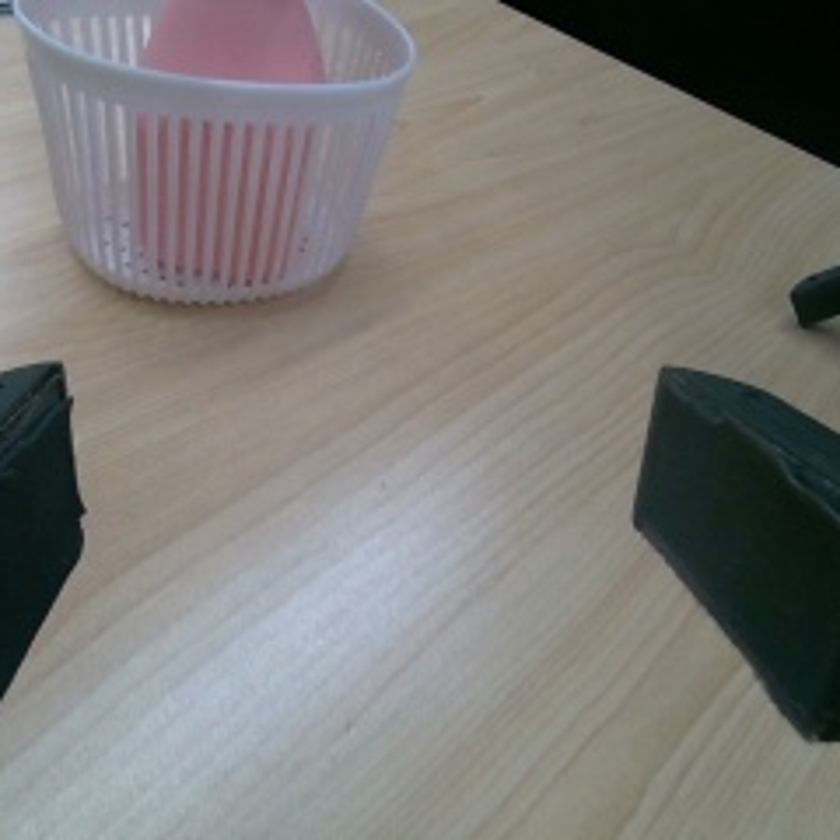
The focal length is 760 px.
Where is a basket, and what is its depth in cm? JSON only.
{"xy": [215, 162], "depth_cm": 25.3}
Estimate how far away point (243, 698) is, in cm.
20.5
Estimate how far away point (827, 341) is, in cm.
35.4
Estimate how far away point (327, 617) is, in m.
0.225
